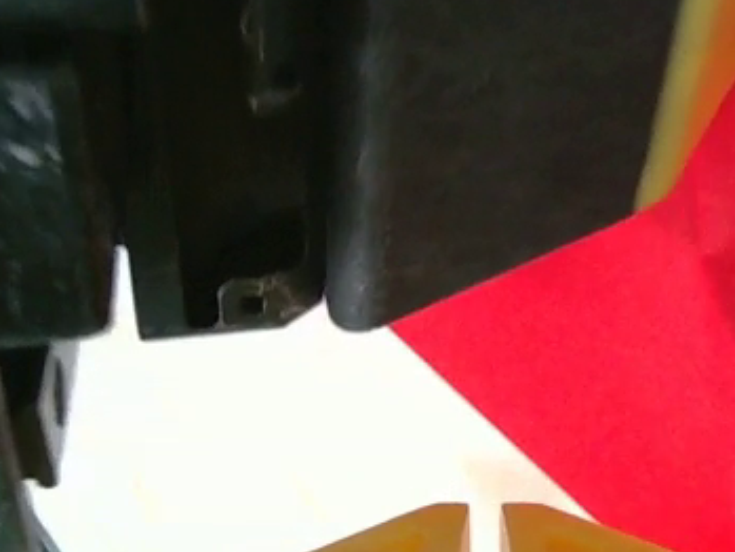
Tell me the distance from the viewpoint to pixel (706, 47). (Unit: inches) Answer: Its depth is about 3.0 inches.
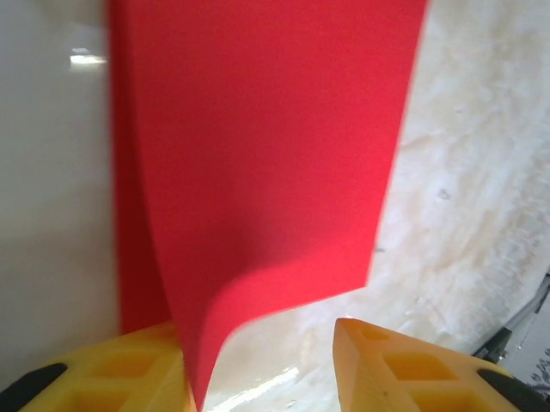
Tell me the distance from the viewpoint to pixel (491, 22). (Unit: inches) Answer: Its depth is about 5.4 inches.
